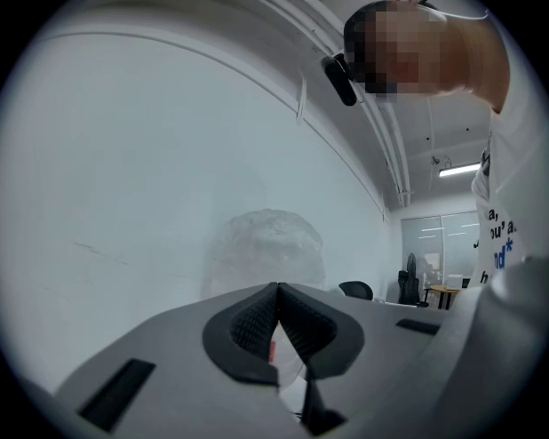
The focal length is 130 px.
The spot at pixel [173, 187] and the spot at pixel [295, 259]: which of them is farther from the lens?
The spot at pixel [173, 187]
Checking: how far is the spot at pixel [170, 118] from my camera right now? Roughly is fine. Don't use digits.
Thirty-one centimetres
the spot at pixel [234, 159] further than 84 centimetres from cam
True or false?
False
